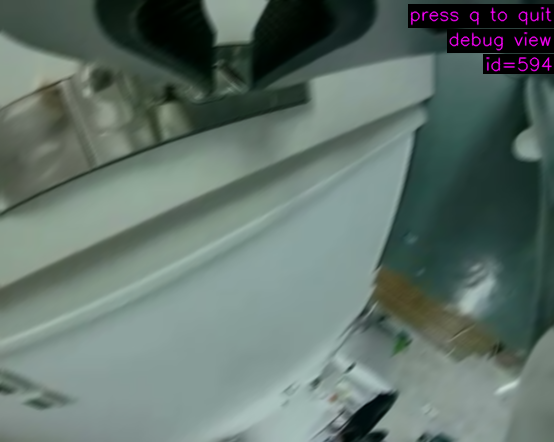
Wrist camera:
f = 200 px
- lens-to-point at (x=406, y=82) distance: 41.3 centimeters.
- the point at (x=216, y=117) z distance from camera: 15.8 centimeters.
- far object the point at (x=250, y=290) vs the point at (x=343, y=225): The point at (x=343, y=225).
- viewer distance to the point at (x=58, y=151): 8.7 centimeters.
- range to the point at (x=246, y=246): 35.1 centimeters.
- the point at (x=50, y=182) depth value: 9.1 centimeters.
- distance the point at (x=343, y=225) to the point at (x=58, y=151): 61.0 centimeters.
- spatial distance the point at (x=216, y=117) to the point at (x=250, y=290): 37.4 centimeters.
